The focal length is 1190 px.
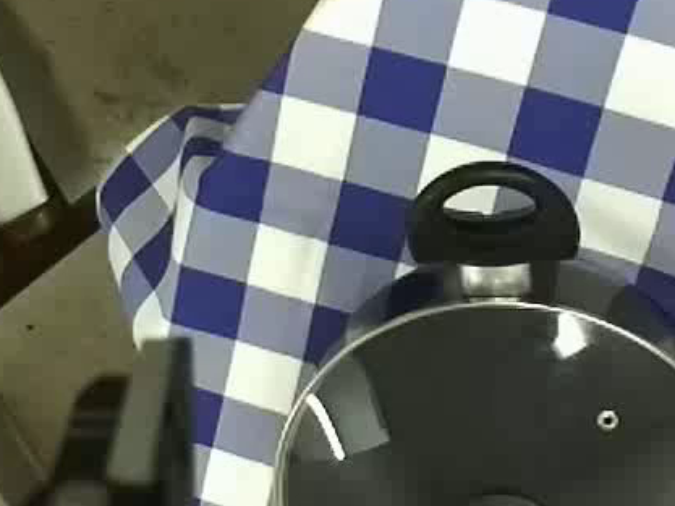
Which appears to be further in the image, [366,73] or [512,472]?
[366,73]

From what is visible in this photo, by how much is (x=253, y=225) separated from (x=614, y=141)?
0.217 meters

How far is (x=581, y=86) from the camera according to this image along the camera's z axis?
2.165 feet

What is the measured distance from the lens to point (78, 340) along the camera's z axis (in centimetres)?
170.3

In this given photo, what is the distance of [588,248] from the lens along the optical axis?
2.259ft

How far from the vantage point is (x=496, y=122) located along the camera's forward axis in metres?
0.676

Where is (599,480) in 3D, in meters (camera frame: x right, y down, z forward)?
(0.131, 0.114, 0.600)

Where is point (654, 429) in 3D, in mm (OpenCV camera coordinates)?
(154, 86, 587)

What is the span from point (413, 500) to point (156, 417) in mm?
516

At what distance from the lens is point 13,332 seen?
67.61 inches

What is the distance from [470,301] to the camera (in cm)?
59.1

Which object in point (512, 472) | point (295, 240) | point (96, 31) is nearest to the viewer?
point (512, 472)

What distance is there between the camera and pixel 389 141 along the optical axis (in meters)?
0.691

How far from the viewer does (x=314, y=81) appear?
2.252 feet

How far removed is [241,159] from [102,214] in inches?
8.44

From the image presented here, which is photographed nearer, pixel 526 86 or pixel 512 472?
pixel 512 472

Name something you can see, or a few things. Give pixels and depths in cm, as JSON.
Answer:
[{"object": "small vent", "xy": [609, 422], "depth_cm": 58.9}]

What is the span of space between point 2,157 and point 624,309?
2.243 feet
